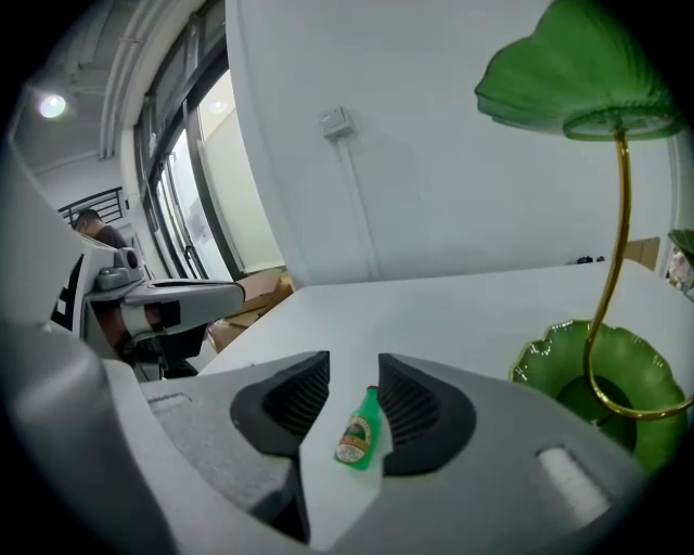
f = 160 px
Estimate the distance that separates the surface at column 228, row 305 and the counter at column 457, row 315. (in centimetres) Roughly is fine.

33

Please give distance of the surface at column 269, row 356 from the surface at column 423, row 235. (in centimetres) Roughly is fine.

51

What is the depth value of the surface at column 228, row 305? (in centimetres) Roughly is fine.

13

